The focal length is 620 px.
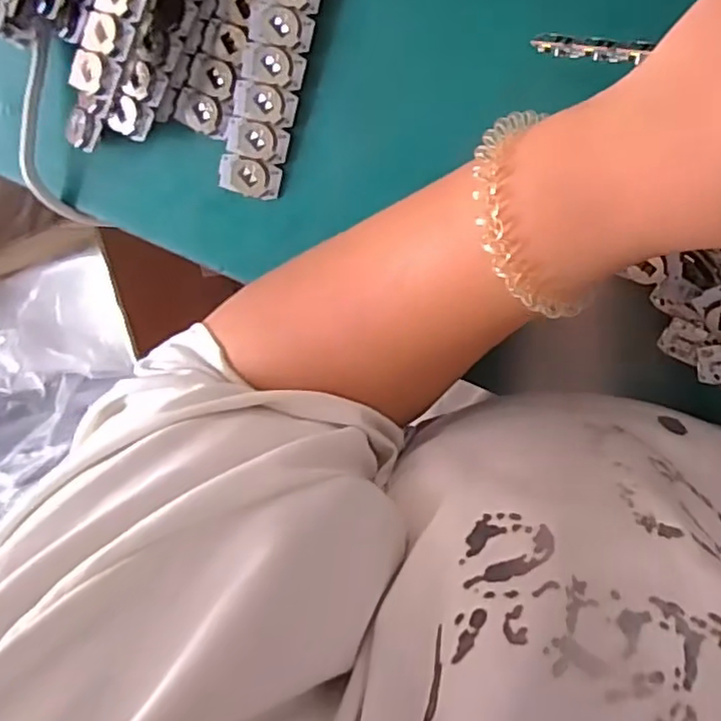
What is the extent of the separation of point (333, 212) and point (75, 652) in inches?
8.02

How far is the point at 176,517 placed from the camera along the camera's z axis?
0.176 m

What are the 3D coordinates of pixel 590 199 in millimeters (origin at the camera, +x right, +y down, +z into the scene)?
(70, -49, 173)

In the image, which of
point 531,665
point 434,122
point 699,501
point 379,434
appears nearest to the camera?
point 531,665

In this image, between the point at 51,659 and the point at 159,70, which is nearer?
the point at 51,659

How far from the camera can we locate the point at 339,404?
24.3 cm

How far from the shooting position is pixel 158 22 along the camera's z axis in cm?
29.4

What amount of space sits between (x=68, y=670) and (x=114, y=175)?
0.246 m

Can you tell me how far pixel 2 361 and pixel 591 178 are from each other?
1.048 metres

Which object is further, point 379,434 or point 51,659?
point 379,434

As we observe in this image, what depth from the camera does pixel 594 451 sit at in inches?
8.30

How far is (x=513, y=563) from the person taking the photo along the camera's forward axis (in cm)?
17.3

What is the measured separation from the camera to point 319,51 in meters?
0.285

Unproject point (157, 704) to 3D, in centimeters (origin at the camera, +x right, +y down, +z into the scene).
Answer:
(-3.3, 5.9, 13.7)

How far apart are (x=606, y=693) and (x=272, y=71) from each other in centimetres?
27.5

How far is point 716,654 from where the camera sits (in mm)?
168

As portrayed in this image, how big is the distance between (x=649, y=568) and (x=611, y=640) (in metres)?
0.023

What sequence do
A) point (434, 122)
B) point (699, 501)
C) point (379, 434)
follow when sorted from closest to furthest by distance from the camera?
point (699, 501)
point (379, 434)
point (434, 122)

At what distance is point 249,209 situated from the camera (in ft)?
1.055

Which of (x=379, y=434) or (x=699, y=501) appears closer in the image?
(x=699, y=501)

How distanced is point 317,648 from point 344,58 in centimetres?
23.8

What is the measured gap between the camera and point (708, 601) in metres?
0.173

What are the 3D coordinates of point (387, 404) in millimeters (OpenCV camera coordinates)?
(14, 14, 254)
